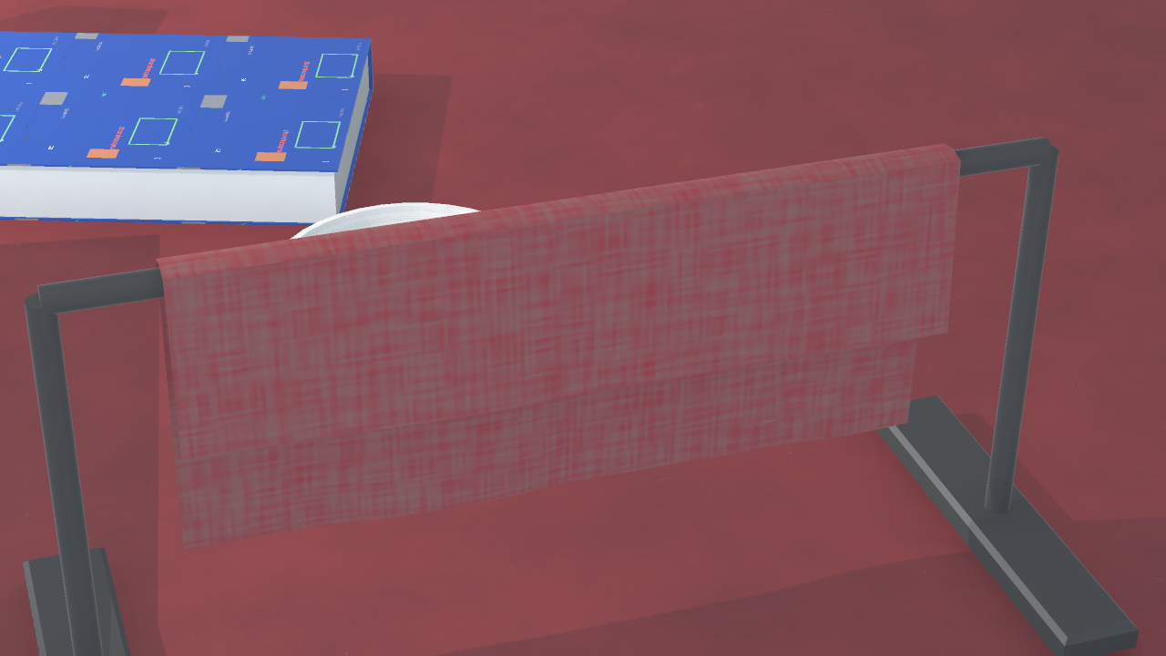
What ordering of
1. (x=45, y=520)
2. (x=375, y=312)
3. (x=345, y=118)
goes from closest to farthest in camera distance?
(x=375, y=312) < (x=45, y=520) < (x=345, y=118)

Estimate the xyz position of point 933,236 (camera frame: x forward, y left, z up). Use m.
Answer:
(0.754, -0.121, 0.032)

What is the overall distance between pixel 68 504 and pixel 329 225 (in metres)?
0.308

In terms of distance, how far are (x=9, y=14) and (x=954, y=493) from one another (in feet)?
2.219

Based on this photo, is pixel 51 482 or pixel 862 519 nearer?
pixel 51 482

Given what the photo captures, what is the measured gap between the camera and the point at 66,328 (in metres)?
0.968

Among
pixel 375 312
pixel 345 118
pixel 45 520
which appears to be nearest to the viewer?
pixel 375 312

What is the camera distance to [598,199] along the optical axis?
714 millimetres

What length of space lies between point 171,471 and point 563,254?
24.3 centimetres

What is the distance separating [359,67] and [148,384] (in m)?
0.267

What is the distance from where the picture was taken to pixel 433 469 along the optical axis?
2.488ft

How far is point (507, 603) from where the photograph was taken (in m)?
0.806

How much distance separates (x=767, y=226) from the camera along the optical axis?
73.0 cm

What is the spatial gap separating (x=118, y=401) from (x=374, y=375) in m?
0.246

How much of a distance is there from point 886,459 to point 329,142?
332mm

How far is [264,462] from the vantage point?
738 millimetres

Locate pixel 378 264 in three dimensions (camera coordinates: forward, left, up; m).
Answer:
(0.690, 0.064, 0.020)

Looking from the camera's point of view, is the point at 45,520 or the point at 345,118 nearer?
the point at 45,520

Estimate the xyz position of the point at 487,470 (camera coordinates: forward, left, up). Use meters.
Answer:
(0.766, 0.033, -0.050)

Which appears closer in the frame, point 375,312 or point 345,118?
point 375,312

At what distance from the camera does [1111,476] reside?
2.888 feet

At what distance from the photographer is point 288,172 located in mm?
1038

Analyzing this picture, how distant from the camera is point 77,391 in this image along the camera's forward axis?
3.035 feet
